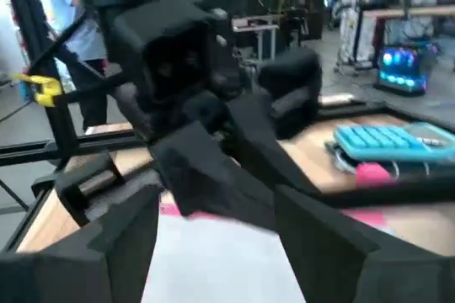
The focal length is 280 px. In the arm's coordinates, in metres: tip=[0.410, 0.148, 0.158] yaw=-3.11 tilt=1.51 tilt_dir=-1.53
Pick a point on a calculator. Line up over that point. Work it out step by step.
Calculator: at (396, 138)
Going straight down, the gripper lands: below the image
Gap right in the image ≈ 0.294 m
Gap up in the image ≈ 0.305 m
Image right, in the arm's axes = (cos(yaw), sin(yaw)) = (cos(-3.11), sin(-3.11)) = (-1.000, -0.032)
Image up, in the arm's axes = (-sin(yaw), cos(yaw)) = (0.032, -1.000)
Move = gap right × image right + gap up × image up = 0.294 × (-1.000, -0.032) + 0.305 × (0.032, -1.000) = (-0.284, -0.314) m
Goal = tip + move = (0.410, 0.148) + (-0.284, -0.314) = (0.126, -0.166) m
Length of the move = √((-0.284)² + (-0.314)²) = 0.423 m
Already lined up (within 0.02 m)? 0.423 ≥ 0.02, so no
